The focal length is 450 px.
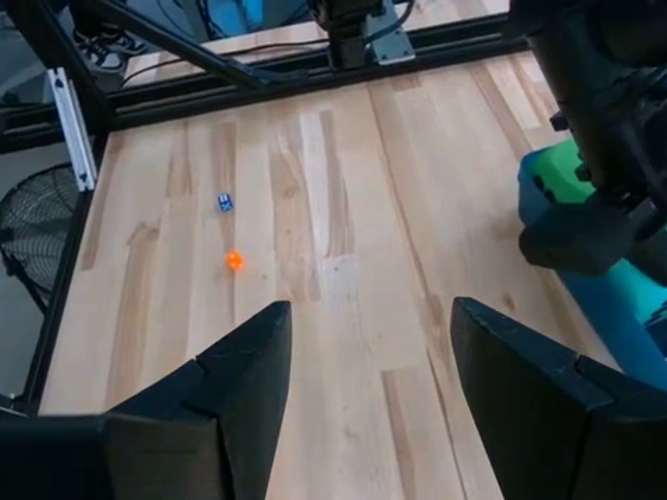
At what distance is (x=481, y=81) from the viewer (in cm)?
59.8

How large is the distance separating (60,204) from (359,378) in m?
0.999

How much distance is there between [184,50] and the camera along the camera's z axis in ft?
1.836

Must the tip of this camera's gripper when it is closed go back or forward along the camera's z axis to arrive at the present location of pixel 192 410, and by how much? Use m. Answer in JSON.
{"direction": "back", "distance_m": 0.050}

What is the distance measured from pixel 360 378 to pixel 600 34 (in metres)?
0.302

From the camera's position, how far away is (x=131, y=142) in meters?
0.631

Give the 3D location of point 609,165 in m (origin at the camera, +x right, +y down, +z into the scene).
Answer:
(0.173, -0.053, 0.279)

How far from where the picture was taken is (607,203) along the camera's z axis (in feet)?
0.895

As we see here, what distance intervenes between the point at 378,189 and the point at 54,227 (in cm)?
93.3

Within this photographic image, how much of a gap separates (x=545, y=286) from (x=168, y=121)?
21.11 inches

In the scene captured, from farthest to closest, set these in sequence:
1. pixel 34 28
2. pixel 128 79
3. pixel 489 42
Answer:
pixel 128 79
pixel 489 42
pixel 34 28

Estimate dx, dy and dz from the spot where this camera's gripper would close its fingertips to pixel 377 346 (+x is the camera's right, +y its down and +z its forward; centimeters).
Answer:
(2.8, 6.9, 30.0)

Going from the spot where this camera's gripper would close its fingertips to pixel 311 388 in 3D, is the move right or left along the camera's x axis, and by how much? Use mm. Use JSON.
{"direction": "left", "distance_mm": 31}

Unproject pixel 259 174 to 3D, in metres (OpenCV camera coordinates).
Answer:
(-0.091, -0.093, 0.558)

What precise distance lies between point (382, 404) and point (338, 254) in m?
0.160

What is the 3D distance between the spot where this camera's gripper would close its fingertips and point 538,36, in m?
0.233

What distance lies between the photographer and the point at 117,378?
1.400ft

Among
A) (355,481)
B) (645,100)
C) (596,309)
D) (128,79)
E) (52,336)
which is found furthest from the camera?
(128,79)

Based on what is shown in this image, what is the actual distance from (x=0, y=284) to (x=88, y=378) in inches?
61.34

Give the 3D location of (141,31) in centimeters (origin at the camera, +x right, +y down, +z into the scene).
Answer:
(-22.7, -25.8, 53.0)

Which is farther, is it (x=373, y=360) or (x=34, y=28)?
(x=34, y=28)

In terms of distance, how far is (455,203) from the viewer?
19.23 inches

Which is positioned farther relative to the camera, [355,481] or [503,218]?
[503,218]

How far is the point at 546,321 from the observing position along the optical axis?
399 millimetres

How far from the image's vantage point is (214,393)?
63mm

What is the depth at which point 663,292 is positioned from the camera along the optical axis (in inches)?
12.66

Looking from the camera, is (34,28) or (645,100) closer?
(645,100)
